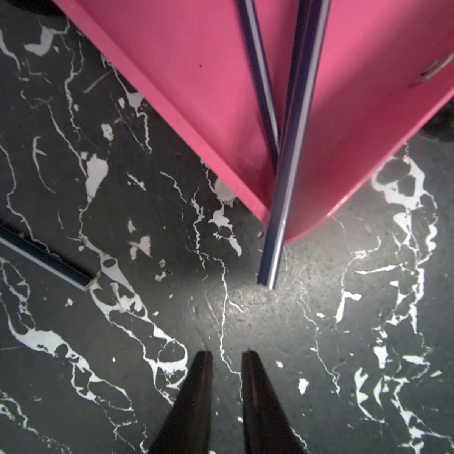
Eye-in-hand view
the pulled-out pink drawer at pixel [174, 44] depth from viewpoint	10.6 cm
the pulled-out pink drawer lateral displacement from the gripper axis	2.3 cm to the left
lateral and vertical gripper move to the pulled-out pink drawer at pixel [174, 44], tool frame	2.3 cm to the left; 10.2 cm up
